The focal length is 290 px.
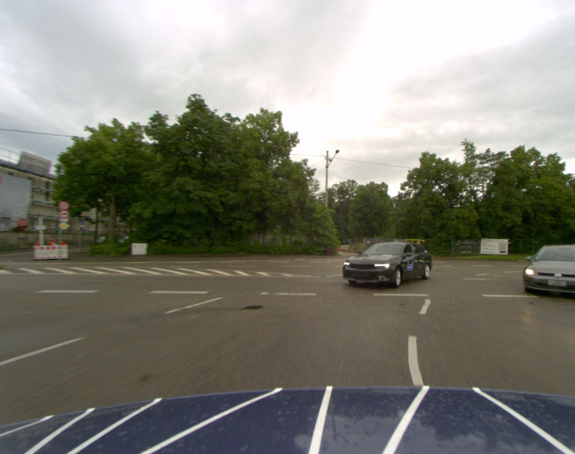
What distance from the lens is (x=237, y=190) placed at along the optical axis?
3002 cm

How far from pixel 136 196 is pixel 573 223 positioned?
1854 inches

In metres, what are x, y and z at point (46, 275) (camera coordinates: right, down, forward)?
(-9.95, 2.09, 13.64)

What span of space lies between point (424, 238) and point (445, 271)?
17360mm

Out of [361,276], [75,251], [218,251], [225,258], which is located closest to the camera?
[361,276]

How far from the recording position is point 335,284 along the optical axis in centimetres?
925

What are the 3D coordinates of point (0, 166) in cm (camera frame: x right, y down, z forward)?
(-3702, -772, 4443)

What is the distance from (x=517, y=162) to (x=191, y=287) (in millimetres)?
37893

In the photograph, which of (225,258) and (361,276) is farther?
(225,258)

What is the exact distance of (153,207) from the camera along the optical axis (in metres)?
27.6

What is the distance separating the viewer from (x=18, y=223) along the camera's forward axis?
151 feet

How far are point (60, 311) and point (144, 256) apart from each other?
799 inches

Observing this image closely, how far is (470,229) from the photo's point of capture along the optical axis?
27.9 metres

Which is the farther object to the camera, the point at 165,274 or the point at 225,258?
the point at 225,258

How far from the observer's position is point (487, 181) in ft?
84.7

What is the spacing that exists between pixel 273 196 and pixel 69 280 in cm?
1689

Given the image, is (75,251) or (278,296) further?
(75,251)

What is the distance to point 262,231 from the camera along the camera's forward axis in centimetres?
3622

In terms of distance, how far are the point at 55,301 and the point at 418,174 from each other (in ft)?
114

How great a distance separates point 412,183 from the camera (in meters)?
34.0

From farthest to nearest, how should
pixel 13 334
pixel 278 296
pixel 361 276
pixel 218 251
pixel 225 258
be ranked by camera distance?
pixel 218 251
pixel 225 258
pixel 361 276
pixel 278 296
pixel 13 334

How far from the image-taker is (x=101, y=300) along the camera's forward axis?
8092mm

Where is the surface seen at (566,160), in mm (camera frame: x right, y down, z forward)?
(35297, -8571, 31720)
